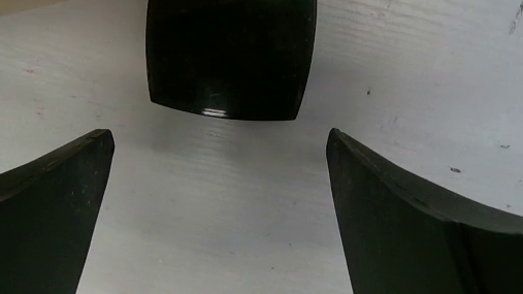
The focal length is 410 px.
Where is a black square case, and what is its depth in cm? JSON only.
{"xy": [231, 35], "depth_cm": 15.6}
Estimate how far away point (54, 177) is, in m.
0.104
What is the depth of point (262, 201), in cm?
19.1
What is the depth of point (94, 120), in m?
0.195
